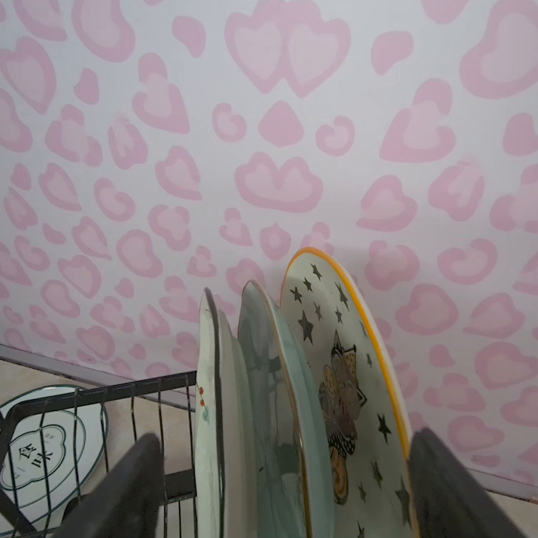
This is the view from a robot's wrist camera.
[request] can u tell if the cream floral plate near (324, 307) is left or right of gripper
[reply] Right.
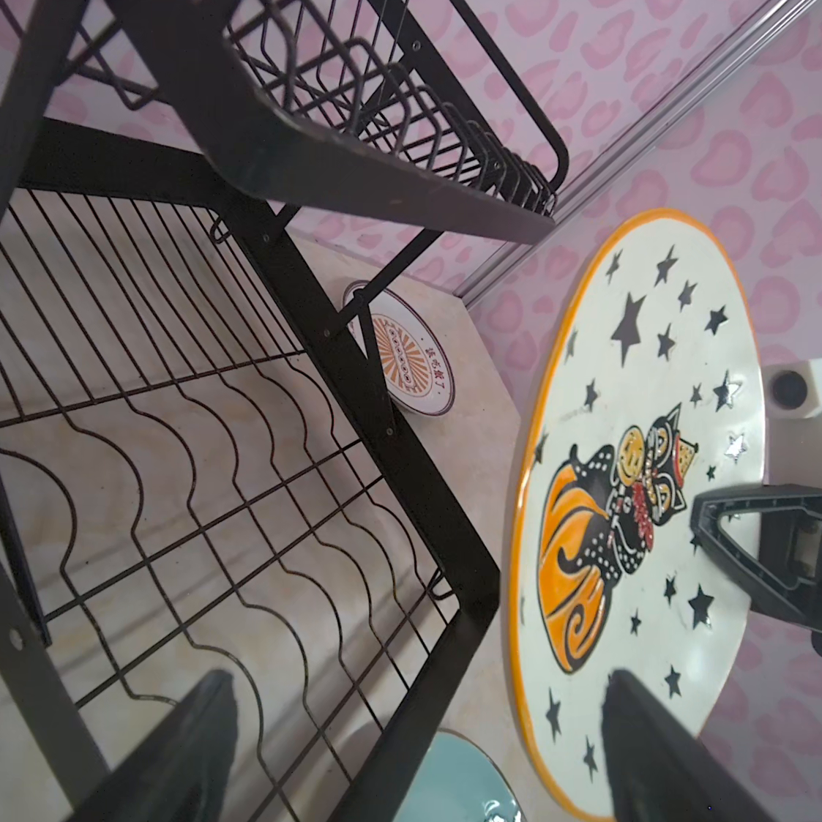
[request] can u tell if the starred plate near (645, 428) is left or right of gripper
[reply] Right.
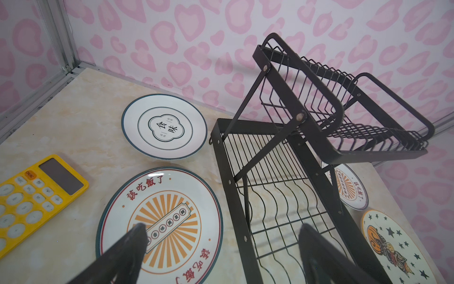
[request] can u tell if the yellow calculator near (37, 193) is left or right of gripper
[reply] Left.
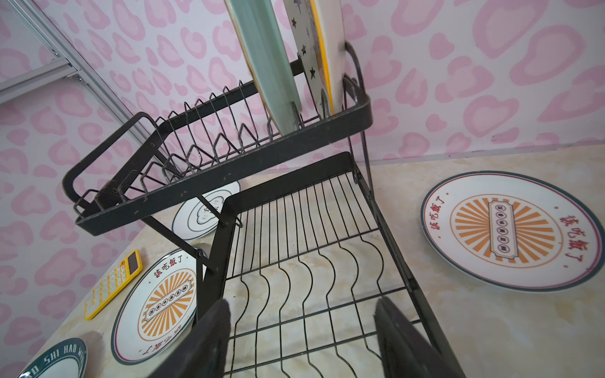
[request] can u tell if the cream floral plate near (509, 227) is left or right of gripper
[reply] Right.
